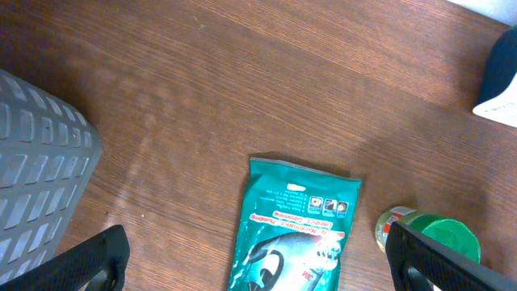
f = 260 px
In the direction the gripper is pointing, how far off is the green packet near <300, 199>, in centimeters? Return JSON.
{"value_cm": 18.1}
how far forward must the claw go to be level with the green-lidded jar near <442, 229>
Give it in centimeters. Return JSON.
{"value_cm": 12.4}
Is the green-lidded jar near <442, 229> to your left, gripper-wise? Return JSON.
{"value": false}
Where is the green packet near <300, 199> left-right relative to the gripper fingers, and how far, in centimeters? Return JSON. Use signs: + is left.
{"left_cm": -5.0}
